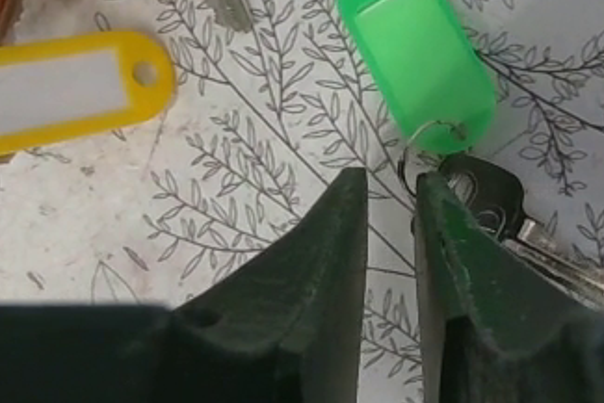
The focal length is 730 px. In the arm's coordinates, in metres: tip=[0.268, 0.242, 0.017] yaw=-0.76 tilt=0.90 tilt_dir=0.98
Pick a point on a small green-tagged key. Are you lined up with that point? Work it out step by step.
Small green-tagged key: at (426, 67)
Where the gripper would land if it went straight down: (401, 184)
Gap right in the picture ≈ 0.006 m
Gap up in the picture ≈ 0.025 m
Picture right, in the arm's axes = (cos(yaw), sin(yaw)) = (cos(-0.76), sin(-0.76)) = (0.725, -0.689)
Picture up, in the arm's axes = (-sin(yaw), cos(yaw)) = (0.689, 0.725)
Move = gap right * picture right + gap up * picture up = 0.006 * (0.725, -0.689) + 0.025 * (0.689, 0.725) = (0.022, 0.014) m
New position = tip + move = (0.268, 0.242) + (0.022, 0.014) = (0.290, 0.256) m
Distance to move = sqrt(0.022^2 + 0.014^2) = 0.026 m
Lined up (within 0.02 m)? 0.026 >= 0.02, so no
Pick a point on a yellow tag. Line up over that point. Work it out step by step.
Yellow tag: at (0, 101)
Where the gripper would land if it went straight down: (401, 184)
Gap right in the picture ≈ -0.077 m
Gap up in the picture ≈ 0.018 m
Picture right, in the arm's axes = (cos(yaw), sin(yaw)) = (cos(-0.76), sin(-0.76)) = (0.725, -0.689)
Picture up, in the arm's axes = (-sin(yaw), cos(yaw)) = (0.689, 0.725)
Move = gap right * picture right + gap up * picture up = -0.077 * (0.725, -0.689) + 0.018 * (0.689, 0.725) = (-0.043, 0.066) m
New position = tip + move = (0.268, 0.242) + (-0.043, 0.066) = (0.225, 0.308) m
Distance to move = sqrt((-0.043)^2 + 0.066^2) = 0.079 m
Lined up before the move (within 0.02 m)? 0.079 >= 0.02, so no
